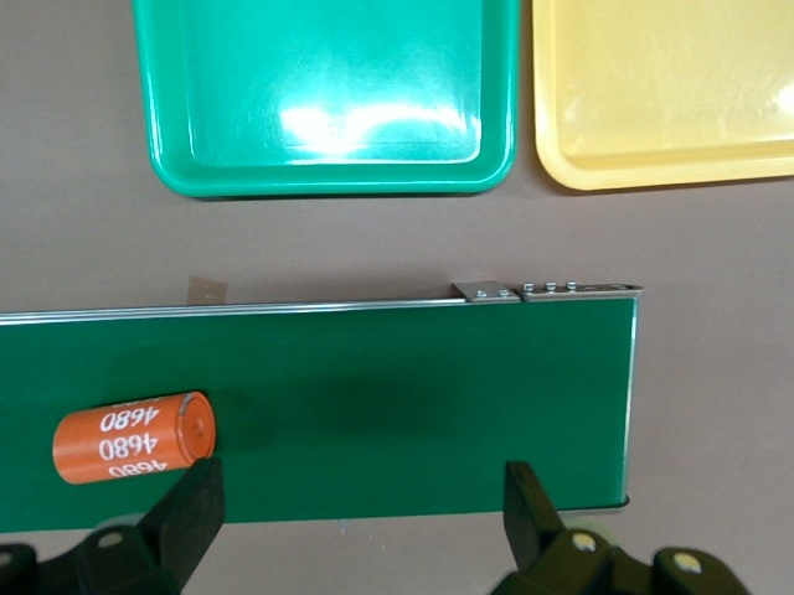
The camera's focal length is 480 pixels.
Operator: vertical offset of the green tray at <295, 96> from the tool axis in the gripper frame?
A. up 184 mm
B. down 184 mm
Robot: A
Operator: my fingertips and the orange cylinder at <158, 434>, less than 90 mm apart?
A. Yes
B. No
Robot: B
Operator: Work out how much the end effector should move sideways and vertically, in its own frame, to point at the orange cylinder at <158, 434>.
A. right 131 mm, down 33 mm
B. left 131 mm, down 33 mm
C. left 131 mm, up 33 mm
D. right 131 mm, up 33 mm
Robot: B
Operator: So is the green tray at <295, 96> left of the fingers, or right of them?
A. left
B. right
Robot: A
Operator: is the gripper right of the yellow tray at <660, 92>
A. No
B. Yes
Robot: A
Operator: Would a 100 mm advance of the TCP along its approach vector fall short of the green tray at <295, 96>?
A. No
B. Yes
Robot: B
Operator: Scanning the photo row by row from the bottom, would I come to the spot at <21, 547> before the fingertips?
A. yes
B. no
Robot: A
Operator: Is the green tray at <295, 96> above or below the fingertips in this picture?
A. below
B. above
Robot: B
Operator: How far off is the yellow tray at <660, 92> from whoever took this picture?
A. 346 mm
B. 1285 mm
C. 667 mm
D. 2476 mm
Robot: A
